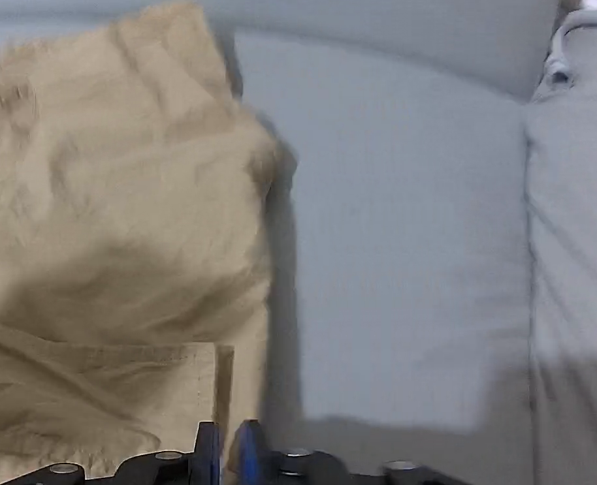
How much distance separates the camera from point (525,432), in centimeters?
20.2cm
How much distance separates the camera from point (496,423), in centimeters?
20.5cm
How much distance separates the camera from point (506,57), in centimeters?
44.6cm
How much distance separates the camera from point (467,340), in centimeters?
23.6cm
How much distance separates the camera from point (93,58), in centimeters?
35.4cm
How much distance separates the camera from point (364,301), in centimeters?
24.3cm
